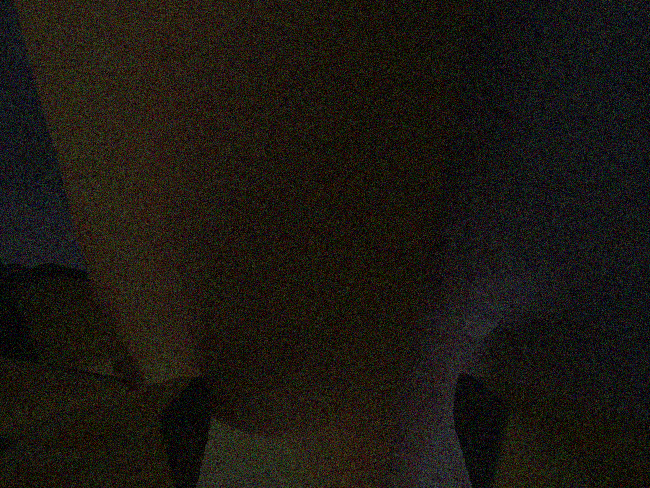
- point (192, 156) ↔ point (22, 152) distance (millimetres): 276
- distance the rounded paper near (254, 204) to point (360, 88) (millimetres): 26
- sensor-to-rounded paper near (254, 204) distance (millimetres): 69
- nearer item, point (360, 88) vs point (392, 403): point (360, 88)
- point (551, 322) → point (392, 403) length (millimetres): 48
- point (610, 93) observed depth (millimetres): 66
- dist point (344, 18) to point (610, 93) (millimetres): 47
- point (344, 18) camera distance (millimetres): 57
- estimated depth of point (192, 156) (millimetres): 67
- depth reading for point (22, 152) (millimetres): 267
